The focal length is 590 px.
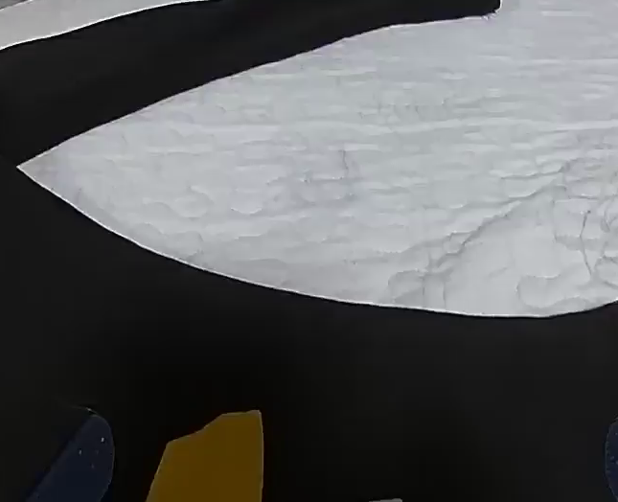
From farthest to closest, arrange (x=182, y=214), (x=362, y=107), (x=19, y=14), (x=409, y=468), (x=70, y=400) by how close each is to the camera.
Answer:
(x=19, y=14), (x=362, y=107), (x=182, y=214), (x=70, y=400), (x=409, y=468)

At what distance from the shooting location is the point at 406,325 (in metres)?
0.22

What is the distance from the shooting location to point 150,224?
0.27 meters

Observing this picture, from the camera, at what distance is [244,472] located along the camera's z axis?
0.643 ft

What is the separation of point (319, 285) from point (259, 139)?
96 millimetres

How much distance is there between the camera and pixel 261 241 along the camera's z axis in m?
0.26

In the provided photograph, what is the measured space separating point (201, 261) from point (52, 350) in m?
0.08

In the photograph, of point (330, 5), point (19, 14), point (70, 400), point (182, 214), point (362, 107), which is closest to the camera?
point (70, 400)

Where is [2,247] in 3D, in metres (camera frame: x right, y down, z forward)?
(-0.144, -0.001, 0.251)

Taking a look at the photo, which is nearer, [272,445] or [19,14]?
[272,445]

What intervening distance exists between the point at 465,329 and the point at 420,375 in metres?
0.03

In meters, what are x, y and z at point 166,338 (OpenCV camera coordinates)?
(-0.056, 0.034, 0.227)

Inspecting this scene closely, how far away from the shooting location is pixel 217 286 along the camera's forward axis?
0.783 ft

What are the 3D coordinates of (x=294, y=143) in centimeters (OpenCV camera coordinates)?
(-0.8, -5.5, 29.7)

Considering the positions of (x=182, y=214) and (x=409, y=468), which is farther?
(x=182, y=214)

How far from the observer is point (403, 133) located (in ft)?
0.97

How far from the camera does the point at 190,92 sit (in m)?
0.33

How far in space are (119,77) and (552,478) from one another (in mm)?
289

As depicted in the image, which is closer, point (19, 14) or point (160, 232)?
point (160, 232)

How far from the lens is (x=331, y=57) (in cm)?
34.3

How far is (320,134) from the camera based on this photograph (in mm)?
300

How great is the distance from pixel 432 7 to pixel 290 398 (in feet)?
0.91

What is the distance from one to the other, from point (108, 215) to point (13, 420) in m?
0.11
